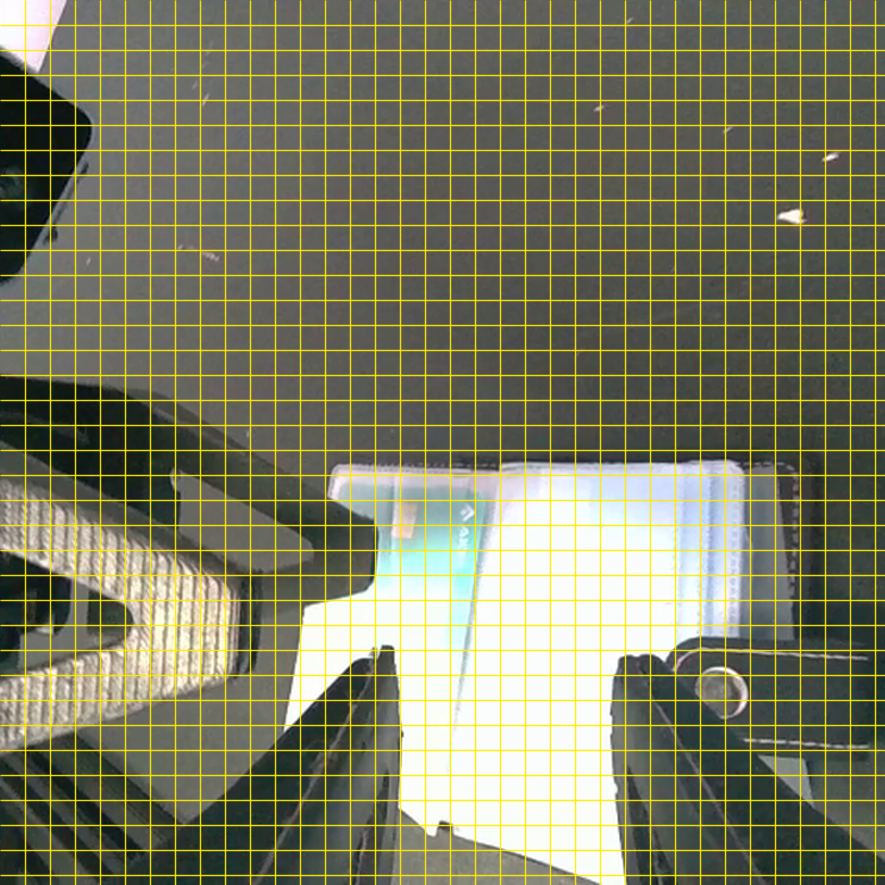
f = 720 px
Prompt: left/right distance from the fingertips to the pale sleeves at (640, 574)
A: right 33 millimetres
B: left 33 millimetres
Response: A

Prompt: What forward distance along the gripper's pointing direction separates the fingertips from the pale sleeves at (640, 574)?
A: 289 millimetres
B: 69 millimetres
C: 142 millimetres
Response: B

